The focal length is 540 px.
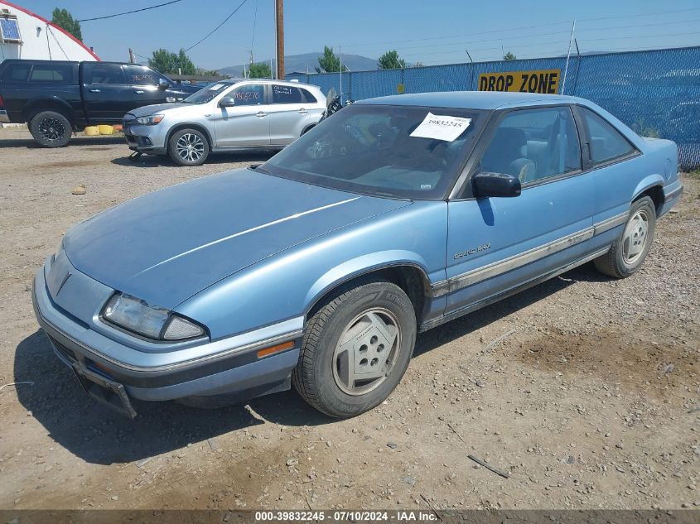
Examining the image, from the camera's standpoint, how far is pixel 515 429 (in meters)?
2.84

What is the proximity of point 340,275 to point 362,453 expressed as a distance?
0.88 metres

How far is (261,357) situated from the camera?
240 centimetres

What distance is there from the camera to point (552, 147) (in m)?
3.83

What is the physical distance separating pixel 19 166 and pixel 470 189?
10244mm

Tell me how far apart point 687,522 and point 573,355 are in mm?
1409

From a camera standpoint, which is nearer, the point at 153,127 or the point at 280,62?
the point at 153,127

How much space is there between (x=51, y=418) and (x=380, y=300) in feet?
6.02

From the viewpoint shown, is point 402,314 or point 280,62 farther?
point 280,62

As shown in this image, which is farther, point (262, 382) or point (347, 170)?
point (347, 170)

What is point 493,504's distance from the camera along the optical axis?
234 cm

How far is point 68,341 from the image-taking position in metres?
2.44

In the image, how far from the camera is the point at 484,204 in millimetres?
3164

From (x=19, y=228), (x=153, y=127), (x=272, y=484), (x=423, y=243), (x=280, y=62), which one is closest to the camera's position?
(x=272, y=484)

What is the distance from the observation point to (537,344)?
372cm

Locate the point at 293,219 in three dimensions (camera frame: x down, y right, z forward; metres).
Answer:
(-0.22, -0.29, 2.80)

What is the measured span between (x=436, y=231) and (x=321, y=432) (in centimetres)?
122

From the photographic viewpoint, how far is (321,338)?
256cm

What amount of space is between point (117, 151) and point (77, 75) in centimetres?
199

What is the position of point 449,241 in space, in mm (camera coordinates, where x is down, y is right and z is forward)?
(-114, 549, 3004)

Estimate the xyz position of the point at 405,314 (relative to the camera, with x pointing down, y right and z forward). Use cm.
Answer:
(28, 30, 294)

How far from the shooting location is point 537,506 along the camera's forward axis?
7.66ft

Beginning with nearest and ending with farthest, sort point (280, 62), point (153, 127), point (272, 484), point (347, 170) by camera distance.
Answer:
point (272, 484), point (347, 170), point (153, 127), point (280, 62)
